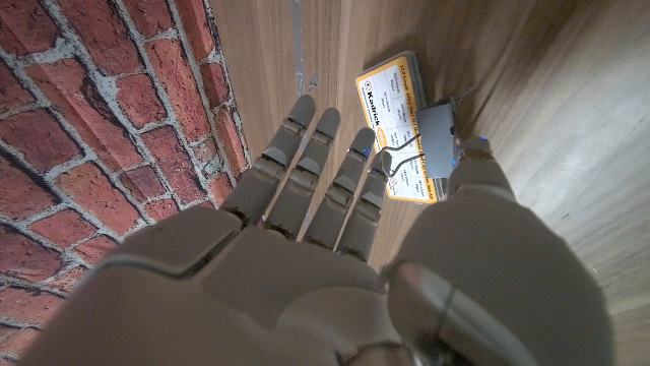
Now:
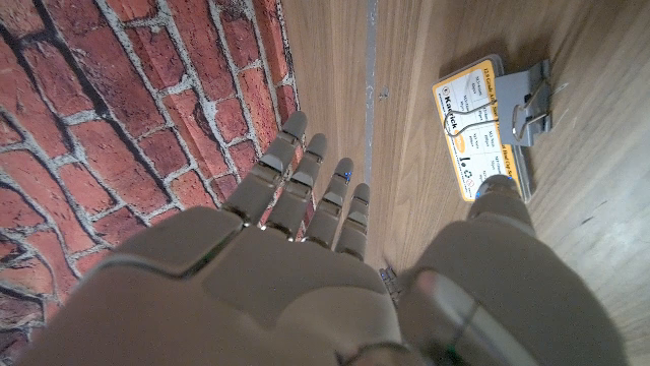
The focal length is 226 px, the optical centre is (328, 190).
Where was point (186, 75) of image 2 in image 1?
[62, 39]
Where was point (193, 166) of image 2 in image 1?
[90, 157]
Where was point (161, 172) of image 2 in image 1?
[39, 165]
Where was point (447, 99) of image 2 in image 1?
[369, 94]
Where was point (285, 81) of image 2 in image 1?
[212, 58]
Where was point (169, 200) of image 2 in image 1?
[57, 201]
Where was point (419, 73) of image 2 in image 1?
[345, 64]
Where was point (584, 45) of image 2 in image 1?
[484, 51]
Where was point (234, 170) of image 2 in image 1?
[151, 161]
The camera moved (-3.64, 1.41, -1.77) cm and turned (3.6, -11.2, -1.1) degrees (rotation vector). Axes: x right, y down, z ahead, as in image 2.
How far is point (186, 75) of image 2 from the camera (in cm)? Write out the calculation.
Match in image 1: (62, 39)
Lens distortion: small, but non-square pixels can throw off triangulation
Estimated depth ~ 39.0 cm
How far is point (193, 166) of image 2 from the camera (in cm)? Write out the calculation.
Match in image 1: (90, 157)
Lens distortion: small
With the camera's turn undone = (90, 157) rotated by (-3.6, 11.2, 1.1) degrees = (170, 172)
Disparity in x = 170 - 193 = -23 px
Pixels from centre = 170 - 328 = -158 px
Depth = (focal length * move right - pixels from centre * move ahead) / disparity = (226 * (-3.64) - (-158) * (-1.77)) / (-23) = (-822.64 - 279.66) / (-23) = -1102.3 / (-23) = 47.9 cm
